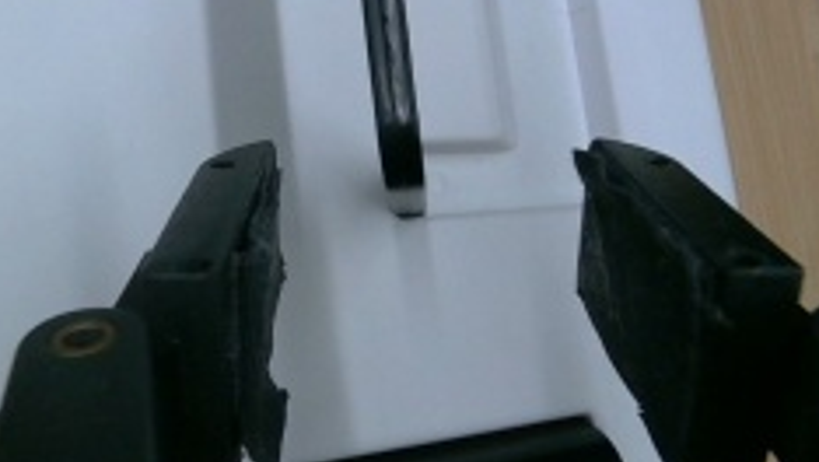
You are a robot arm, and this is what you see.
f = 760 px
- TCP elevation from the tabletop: 18.5 centimetres.
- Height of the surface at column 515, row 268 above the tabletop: 14.1 centimetres.
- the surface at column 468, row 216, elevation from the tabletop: 14.1 centimetres.
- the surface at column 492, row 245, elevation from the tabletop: 14.1 centimetres.
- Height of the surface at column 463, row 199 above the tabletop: 14.1 centimetres.
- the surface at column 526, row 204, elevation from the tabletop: 14.1 centimetres.
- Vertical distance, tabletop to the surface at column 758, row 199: 0.0 centimetres.
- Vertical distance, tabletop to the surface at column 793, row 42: 0.0 centimetres.
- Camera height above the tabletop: 28.8 centimetres.
